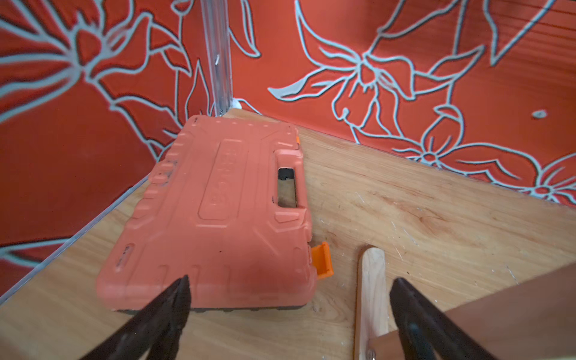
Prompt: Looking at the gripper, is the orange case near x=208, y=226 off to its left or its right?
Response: left

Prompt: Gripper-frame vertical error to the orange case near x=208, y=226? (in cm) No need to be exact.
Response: down: 5

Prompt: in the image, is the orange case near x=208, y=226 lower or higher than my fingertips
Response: higher

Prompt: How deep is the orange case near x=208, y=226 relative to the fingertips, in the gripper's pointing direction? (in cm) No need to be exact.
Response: 10

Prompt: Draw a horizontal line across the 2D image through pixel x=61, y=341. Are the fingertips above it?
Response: yes

